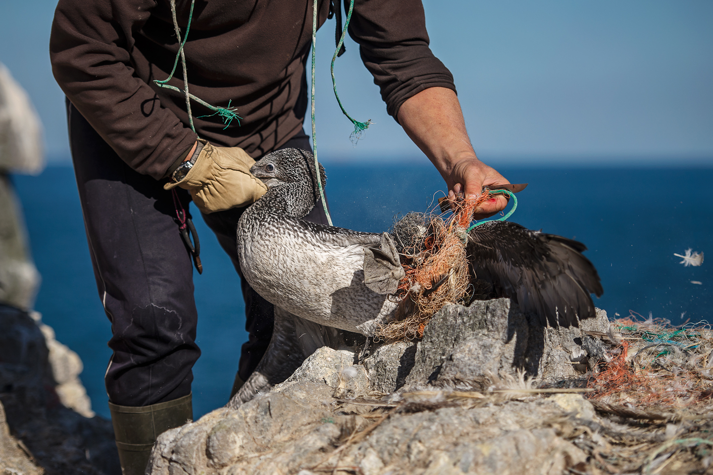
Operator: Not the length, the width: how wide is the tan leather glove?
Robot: about 12.7 centimetres
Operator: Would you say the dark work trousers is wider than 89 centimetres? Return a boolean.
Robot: false
